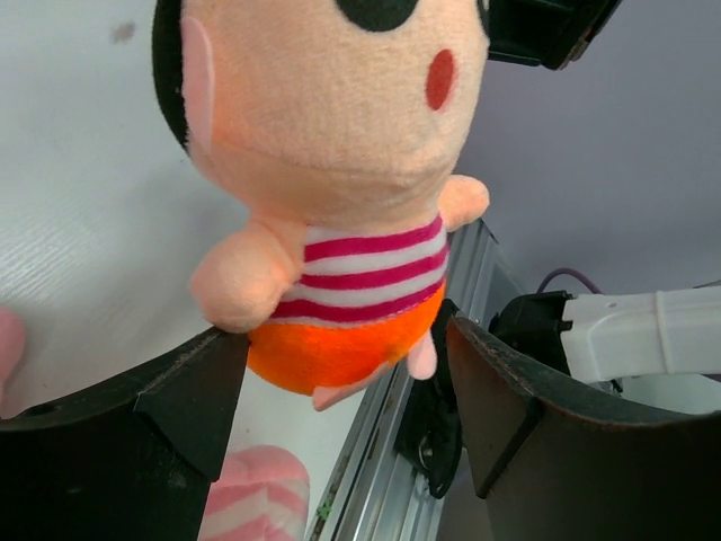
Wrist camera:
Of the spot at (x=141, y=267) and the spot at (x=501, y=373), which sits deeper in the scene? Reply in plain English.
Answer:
I'd go with the spot at (x=141, y=267).
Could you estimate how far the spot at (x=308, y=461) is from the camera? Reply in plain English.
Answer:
The depth is 32.4 centimetres.
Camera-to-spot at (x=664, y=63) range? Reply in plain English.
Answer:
Estimated at 47.0 centimetres.
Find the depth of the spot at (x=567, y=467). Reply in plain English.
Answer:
It's roughly 6.9 centimetres from the lens.
